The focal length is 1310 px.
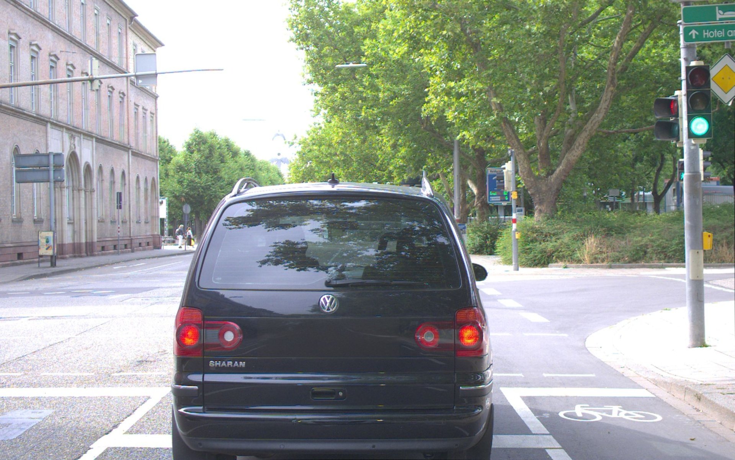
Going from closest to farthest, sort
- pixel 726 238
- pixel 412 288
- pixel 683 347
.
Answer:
pixel 412 288
pixel 683 347
pixel 726 238

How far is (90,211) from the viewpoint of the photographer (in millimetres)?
61404

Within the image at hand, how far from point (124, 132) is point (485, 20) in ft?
119

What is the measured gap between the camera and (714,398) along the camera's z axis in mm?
10446

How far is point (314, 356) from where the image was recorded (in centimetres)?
645

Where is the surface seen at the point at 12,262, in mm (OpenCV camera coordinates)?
(-12590, 1308, 46874)

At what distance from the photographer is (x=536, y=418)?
10.2m

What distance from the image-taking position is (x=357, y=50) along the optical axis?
58.3 metres

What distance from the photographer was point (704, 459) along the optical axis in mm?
8503

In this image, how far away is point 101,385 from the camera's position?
12.1 meters

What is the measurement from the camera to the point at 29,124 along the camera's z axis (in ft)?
164

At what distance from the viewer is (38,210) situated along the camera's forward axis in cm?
5126

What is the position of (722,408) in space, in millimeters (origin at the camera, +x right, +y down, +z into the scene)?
(2754, 1398, 10115)

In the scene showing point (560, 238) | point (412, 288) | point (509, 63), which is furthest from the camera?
point (509, 63)

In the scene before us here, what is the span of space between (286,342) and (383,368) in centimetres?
49

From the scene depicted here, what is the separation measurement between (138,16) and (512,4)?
3720 cm

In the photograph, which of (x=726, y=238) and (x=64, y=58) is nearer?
(x=726, y=238)

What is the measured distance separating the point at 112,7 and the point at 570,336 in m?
54.0

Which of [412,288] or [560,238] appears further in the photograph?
[560,238]

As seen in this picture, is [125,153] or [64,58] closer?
[64,58]

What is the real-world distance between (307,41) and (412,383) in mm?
53193

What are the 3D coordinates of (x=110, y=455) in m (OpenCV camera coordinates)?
(-1.66, 1.48, 8.54)

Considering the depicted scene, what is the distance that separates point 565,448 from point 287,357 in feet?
9.64
